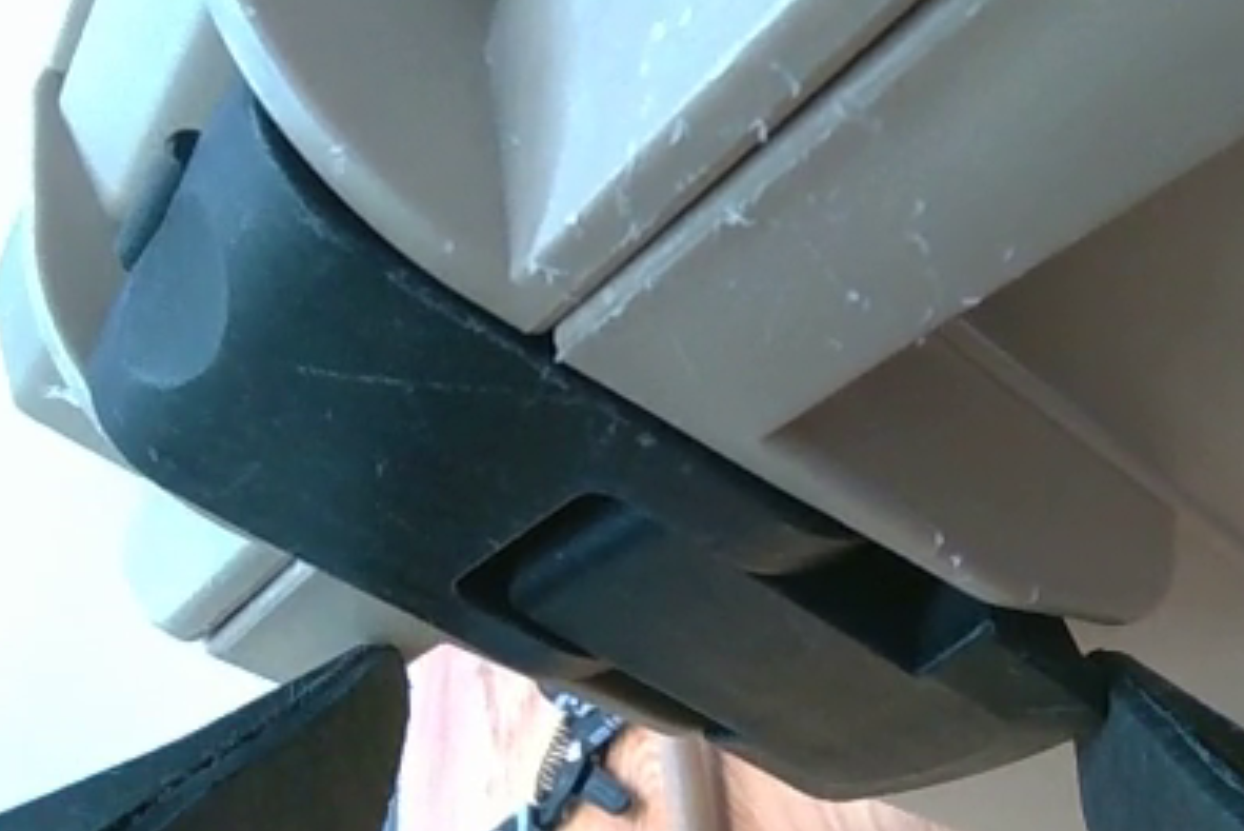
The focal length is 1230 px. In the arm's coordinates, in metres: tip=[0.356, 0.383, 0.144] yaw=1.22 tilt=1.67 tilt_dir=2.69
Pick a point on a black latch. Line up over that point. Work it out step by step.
Black latch: at (292, 377)
Going straight down, the gripper lands at: (730, 681)
Error right in the picture: about 0.021 m (measured parallel to the ground, though from here the point appears left of the landing spot)
Error up in the picture: about -0.020 m (measured parallel to the ground, though from here the point appears above the landing spot)
Picture right, in the arm's axes = (cos(yaw), sin(yaw)) = (cos(1.22), sin(1.22)) = (0.344, 0.939)
Picture up, in the arm's axes = (-sin(yaw), cos(yaw)) = (-0.939, 0.344)
Move = error right * picture right + error up * picture up = 0.021 * (0.344, 0.939) + (-0.020) * (-0.939, 0.344) = (0.026, 0.013) m
New position = tip + move = (0.356, 0.383) + (0.026, 0.013) = (0.382, 0.396) m
Distance to move = sqrt(0.026^2 + 0.013^2) = 0.029 m
Lined up before moving (within 0.02 m)? 0.029 >= 0.02, so no
